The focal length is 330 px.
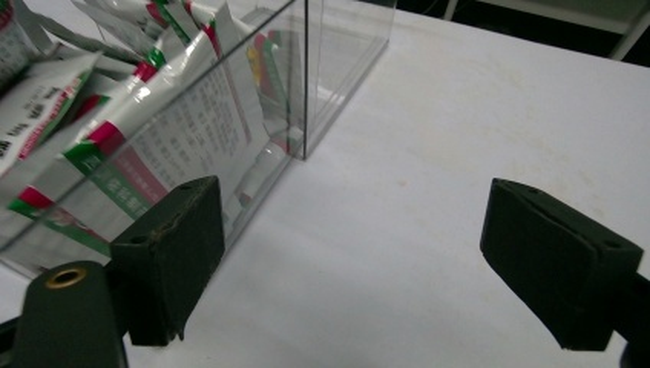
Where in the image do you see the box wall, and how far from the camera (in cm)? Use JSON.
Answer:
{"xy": [230, 115], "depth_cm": 12.9}

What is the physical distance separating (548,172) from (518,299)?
0.107m

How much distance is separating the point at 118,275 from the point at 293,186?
0.149 m

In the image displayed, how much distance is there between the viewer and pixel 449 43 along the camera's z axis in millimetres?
345

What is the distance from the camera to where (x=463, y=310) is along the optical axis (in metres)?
0.165

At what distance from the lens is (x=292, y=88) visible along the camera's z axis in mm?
172

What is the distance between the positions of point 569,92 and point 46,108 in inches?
14.71

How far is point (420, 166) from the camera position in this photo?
22.7cm

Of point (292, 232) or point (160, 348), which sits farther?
point (292, 232)

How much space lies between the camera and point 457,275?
6.99 inches

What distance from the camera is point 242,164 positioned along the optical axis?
0.155m

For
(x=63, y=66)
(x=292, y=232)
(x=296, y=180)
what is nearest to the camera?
(x=63, y=66)

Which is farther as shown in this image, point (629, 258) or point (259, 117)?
point (259, 117)

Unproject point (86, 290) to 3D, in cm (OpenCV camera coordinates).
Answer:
(-3.9, 1.8, 5.4)

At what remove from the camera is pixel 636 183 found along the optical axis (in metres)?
0.231

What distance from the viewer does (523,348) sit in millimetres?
155

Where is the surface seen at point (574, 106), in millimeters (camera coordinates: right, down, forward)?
(216, -67, 285)

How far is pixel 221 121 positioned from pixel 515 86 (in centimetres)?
28.3
